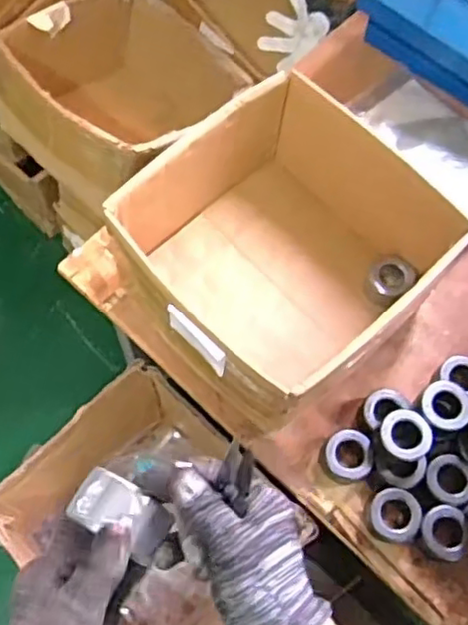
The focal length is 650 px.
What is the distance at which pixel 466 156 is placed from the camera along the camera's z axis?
96.1cm

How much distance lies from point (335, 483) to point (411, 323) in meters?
0.24

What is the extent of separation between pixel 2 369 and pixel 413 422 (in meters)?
1.04

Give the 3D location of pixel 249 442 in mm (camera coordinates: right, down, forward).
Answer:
(19, 168, 831)

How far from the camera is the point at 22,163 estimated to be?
128.9cm

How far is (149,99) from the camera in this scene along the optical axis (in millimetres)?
1296

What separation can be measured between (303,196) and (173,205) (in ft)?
0.65

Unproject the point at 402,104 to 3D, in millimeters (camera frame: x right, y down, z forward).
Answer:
(253, -313, 1021)

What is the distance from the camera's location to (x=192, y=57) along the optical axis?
126.5 cm

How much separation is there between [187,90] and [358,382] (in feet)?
2.43

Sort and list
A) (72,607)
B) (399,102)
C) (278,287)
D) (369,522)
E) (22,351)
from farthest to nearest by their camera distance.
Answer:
(22,351) → (399,102) → (278,287) → (369,522) → (72,607)

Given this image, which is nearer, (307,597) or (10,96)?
(307,597)

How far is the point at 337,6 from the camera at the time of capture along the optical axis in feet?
4.23

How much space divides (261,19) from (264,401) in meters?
0.88

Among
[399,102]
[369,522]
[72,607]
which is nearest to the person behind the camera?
[72,607]

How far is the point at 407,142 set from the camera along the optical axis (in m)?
0.99

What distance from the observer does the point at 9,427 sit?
1.45 meters

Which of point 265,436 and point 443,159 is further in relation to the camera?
point 443,159

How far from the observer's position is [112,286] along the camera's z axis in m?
0.90

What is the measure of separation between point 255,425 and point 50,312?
2.812 ft

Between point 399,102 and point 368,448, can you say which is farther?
point 399,102

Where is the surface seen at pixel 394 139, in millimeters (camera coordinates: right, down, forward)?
(236, -254, 993)

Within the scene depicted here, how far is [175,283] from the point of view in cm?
86.5
